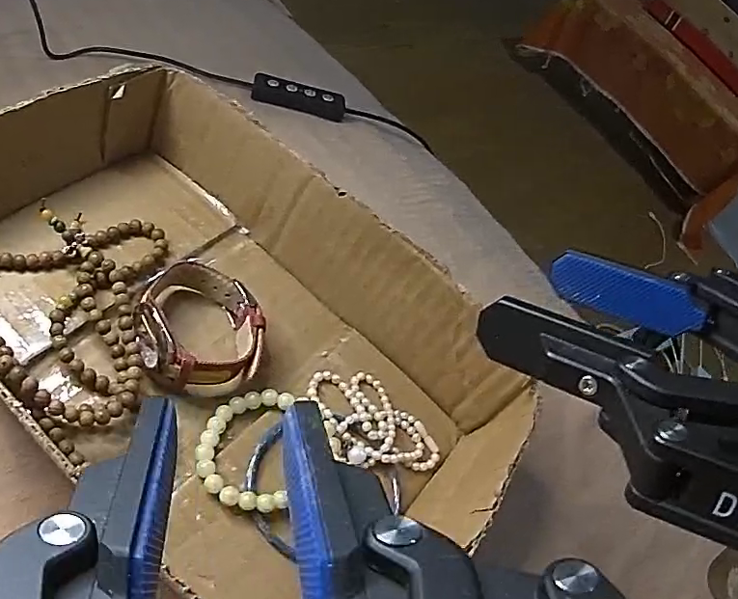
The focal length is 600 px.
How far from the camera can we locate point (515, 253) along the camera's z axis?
1.413 feet

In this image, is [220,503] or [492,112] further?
[492,112]

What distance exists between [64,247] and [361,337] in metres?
0.152

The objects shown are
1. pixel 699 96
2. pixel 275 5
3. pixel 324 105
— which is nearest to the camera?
pixel 324 105

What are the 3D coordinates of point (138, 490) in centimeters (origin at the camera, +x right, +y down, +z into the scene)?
(-3.5, 3.1, 8.5)

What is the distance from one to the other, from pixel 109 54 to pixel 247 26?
0.141 m

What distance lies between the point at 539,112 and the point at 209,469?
54.57 inches

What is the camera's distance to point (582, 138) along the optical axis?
1425 millimetres

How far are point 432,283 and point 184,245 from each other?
0.407 feet

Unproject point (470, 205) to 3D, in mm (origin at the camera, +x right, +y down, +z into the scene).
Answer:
(78, -69, 441)

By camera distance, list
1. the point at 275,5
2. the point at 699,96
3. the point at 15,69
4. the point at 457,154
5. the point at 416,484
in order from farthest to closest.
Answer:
1. the point at 699,96
2. the point at 457,154
3. the point at 275,5
4. the point at 15,69
5. the point at 416,484

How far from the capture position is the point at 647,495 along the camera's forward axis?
0.375 feet

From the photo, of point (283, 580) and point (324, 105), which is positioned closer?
point (283, 580)

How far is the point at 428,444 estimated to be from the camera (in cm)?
27.7

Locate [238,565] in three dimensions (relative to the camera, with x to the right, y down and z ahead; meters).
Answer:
(-0.046, 0.104, 0.211)

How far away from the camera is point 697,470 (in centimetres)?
10.7

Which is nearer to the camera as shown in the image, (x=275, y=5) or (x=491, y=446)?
(x=491, y=446)

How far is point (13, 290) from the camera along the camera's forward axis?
0.231 m

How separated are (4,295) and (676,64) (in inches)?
61.98

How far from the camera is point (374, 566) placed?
7.7 centimetres

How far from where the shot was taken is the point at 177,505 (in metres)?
0.214

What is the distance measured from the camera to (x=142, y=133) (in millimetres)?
305

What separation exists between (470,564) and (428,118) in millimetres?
1165
